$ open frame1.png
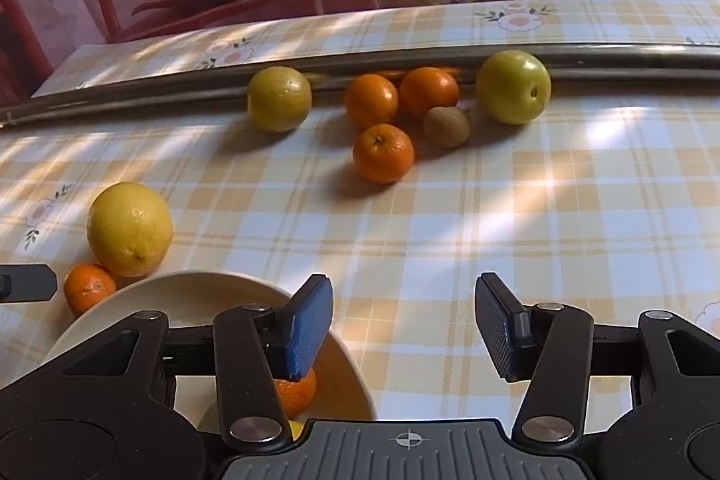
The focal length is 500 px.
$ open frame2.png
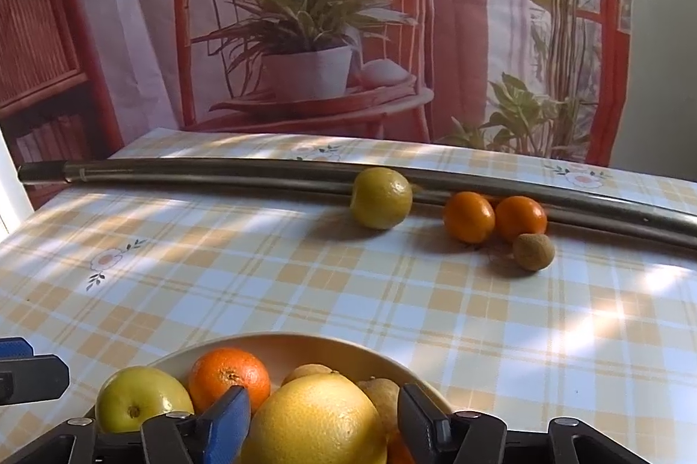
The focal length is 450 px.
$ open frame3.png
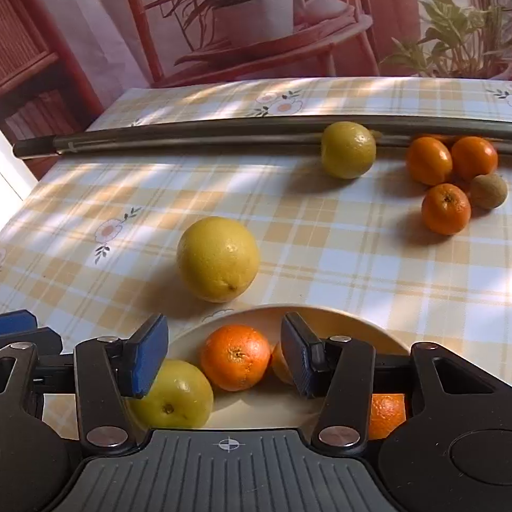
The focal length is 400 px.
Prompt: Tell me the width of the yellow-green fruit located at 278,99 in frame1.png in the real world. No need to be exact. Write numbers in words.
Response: forty-six millimetres

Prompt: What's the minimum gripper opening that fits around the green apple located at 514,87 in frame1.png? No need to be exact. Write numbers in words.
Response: forty-eight millimetres

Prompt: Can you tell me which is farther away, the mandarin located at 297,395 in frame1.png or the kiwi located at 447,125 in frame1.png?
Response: the kiwi

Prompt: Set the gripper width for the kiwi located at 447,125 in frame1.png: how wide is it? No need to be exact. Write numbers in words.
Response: twenty-nine millimetres

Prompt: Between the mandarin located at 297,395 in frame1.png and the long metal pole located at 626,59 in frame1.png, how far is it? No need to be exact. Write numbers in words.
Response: two hundred ninety-two millimetres

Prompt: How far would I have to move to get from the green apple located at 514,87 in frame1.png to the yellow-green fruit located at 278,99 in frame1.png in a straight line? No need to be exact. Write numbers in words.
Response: one hundred fifty-six millimetres

